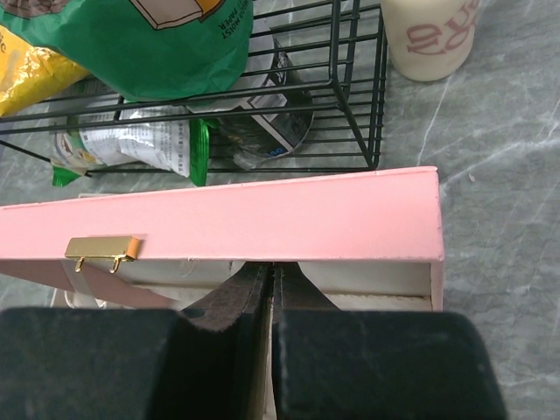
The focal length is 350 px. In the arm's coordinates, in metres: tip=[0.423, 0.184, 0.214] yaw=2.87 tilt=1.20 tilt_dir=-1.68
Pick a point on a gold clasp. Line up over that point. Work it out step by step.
Gold clasp: pixel (117, 248)
Where the gripper would land: (274, 250)
Error right in the picture ≈ -0.039 m
Error up in the picture ≈ -0.005 m
Picture right, in the arm's axes = (cos(yaw), sin(yaw)) = (cos(2.87), sin(2.87)) = (-0.963, 0.268)
Picture up, in the arm's axes = (-sin(yaw), cos(yaw)) = (-0.268, -0.963)
Move = error right * picture right + error up * picture up = -0.039 * (-0.963, 0.268) + (-0.005) * (-0.268, -0.963) = (0.039, -0.006) m
Goal = tip + move = (0.423, 0.184) + (0.039, -0.006) = (0.462, 0.178) m
Length of the move = sqrt(0.039^2 + (-0.006)^2) = 0.039 m
Lined up already (within 0.02 m)? 0.039 >= 0.02, so no
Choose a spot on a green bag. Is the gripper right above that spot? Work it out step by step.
Green bag: pixel (152, 48)
Where the gripper would land: (274, 250)
Error right in the picture ≈ -0.075 m
Error up in the picture ≈ 0.123 m
Picture right, in the arm's axes = (cos(yaw), sin(yaw)) = (cos(2.87), sin(2.87)) = (-0.963, 0.268)
Picture up, in the arm's axes = (-sin(yaw), cos(yaw)) = (-0.268, -0.963)
Move = error right * picture right + error up * picture up = -0.075 * (-0.963, 0.268) + 0.123 * (-0.268, -0.963) = (0.039, -0.139) m
Goal = tip + move = (0.423, 0.184) + (0.039, -0.139) = (0.462, 0.045) m
Length of the move = sqrt(0.039^2 + (-0.139)^2) = 0.144 m
Lined up (within 0.02 m)? 0.144 >= 0.02, so no
